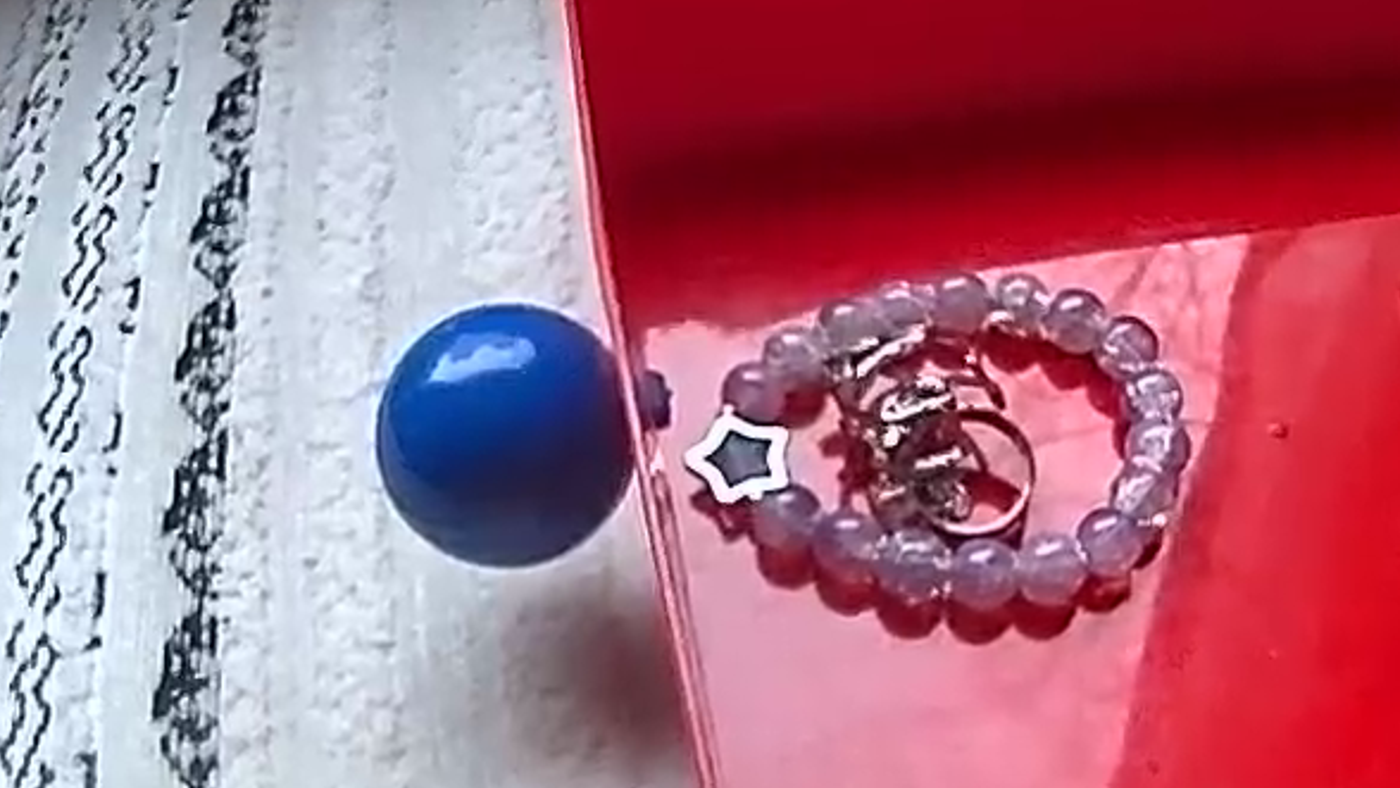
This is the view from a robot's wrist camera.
Is the red tray at pixel (x=1063, y=44) on the right-hand or left-hand side of the star charm at pixel (x=739, y=463) in this picture? right
Is the blue ball at pixel (x=503, y=436) wider than a width of 67 mm? Return a boolean. false
The red tray at pixel (x=1063, y=44) is fixed in place; which horizontal direction should the blue ball at pixel (x=503, y=436) be shifted to reach it? right
Does the blue ball at pixel (x=503, y=436) need to move down or up in the image so that it reaches the red tray at pixel (x=1063, y=44)? up
In the image, is the star charm at pixel (x=739, y=463) down or up with respect to the red tray at pixel (x=1063, y=44)? down
